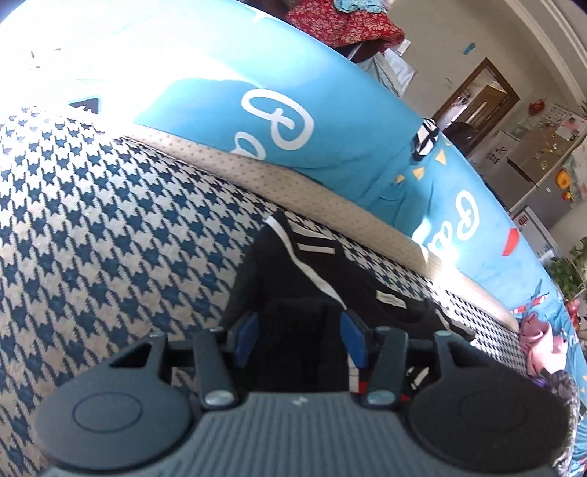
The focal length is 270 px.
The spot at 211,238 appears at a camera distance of 22.1 centimetres.
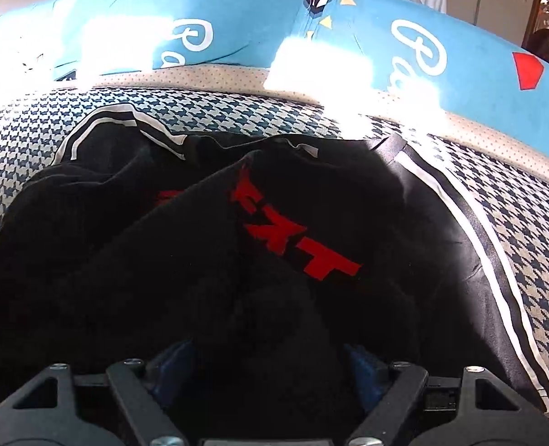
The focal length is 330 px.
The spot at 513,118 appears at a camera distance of 37.2 centimetres.
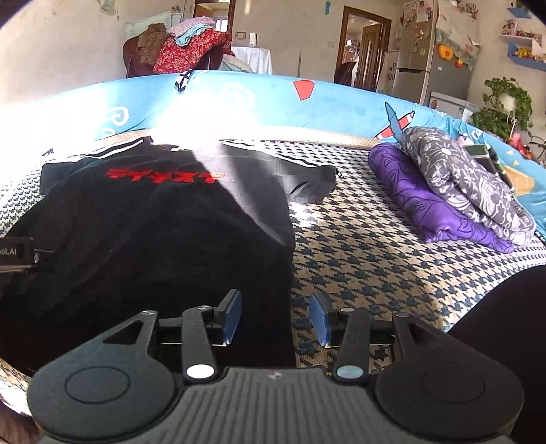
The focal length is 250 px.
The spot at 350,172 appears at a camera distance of 47.4 centimetres.
